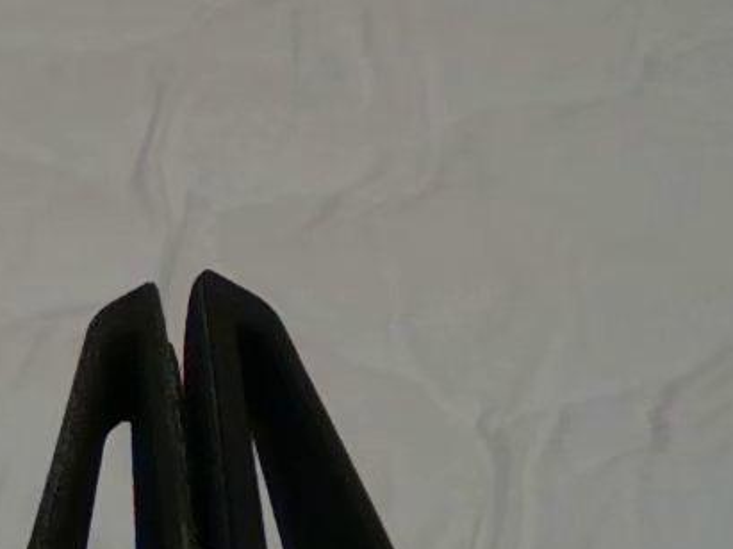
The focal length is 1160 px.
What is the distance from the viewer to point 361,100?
73.6 centimetres

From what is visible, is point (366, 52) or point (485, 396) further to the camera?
point (366, 52)

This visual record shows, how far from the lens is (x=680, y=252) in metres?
0.66

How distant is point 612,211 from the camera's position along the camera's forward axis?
0.68 metres

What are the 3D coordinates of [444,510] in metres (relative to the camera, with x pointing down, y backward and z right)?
(0.092, -0.467, 0.029)

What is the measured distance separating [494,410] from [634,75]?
1.237ft

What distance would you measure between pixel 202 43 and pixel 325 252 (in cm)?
23.0

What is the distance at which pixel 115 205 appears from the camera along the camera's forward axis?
1.924ft

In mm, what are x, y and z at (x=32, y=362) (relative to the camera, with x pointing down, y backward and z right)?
(36, -473, -138)

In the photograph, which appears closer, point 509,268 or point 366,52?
point 509,268

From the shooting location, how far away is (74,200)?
1.907 ft

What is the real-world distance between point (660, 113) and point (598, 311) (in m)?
0.23

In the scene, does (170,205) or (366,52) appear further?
(366,52)

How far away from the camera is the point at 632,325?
1.950ft

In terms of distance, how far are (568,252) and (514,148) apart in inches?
4.06

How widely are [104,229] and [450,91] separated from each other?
28.0 centimetres

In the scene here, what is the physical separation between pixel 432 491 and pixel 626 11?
54.6cm

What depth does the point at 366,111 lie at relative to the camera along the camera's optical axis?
2.375 feet

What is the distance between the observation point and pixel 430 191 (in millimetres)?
663

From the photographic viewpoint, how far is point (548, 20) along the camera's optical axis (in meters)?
0.88

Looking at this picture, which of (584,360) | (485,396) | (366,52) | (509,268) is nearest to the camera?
(485,396)

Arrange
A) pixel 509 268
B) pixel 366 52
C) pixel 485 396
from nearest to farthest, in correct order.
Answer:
pixel 485 396 < pixel 509 268 < pixel 366 52

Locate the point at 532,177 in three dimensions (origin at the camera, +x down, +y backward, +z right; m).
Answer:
(-0.052, -0.694, 0.087)
